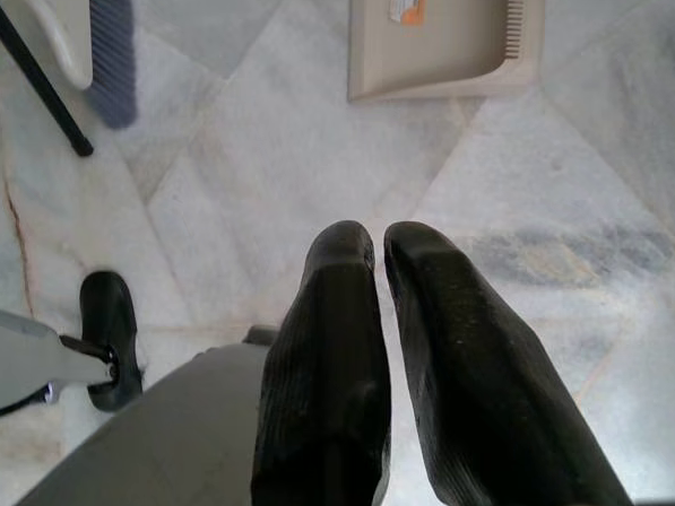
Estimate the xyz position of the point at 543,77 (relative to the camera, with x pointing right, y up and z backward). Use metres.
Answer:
(0.284, 0.243, -0.639)

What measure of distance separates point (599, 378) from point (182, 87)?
0.708 metres

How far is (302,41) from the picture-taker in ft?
2.129

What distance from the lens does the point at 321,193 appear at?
0.647 metres

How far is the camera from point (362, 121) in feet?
2.116

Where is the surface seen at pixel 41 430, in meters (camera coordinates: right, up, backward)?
(-0.424, -0.255, -0.651)

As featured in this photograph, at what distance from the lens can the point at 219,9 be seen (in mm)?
654

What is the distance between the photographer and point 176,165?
2.142 feet

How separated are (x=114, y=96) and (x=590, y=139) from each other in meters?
0.655

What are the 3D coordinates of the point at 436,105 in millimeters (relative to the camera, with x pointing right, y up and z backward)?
(138, 205, -641)

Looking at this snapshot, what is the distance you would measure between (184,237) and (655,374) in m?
0.670

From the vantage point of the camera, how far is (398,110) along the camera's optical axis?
642mm

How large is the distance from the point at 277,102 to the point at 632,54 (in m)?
0.494

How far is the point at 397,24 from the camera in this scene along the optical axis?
632mm

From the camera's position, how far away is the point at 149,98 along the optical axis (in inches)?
25.78

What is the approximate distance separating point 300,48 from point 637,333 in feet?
1.996

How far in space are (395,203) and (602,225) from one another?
0.283 m

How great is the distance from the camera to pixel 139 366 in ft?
2.129
